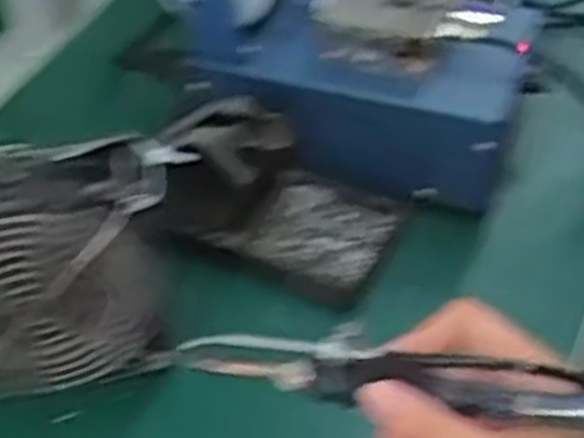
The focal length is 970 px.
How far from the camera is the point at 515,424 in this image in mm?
369

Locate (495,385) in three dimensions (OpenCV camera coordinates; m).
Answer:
(0.077, 0.064, 0.372)

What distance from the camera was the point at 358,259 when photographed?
0.53 metres

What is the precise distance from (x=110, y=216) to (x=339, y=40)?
213 mm

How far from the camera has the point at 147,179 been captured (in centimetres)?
41.2

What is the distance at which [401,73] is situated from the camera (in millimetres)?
546

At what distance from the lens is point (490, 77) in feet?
1.80

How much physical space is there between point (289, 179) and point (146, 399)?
167 millimetres

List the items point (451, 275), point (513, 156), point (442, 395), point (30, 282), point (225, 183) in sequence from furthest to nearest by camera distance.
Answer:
point (513, 156)
point (451, 275)
point (225, 183)
point (30, 282)
point (442, 395)

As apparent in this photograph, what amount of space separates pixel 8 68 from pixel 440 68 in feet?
0.99

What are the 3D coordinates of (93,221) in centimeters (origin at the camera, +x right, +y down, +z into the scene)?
(-8.3, 0.1, 40.1)

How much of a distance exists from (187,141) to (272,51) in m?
0.08

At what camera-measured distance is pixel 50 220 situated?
1.301 feet

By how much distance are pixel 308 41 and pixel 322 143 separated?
6.0 centimetres

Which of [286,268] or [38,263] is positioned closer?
[38,263]

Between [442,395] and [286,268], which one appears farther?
[286,268]

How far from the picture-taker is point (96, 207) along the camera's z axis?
0.40 metres

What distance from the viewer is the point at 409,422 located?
374 millimetres

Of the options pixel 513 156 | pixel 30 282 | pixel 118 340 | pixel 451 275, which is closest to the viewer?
pixel 30 282

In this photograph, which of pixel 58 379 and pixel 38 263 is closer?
pixel 38 263

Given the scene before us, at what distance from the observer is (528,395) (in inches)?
14.51

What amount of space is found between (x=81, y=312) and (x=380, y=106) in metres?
0.20

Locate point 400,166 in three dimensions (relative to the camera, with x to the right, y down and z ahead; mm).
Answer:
(60, -28, 547)
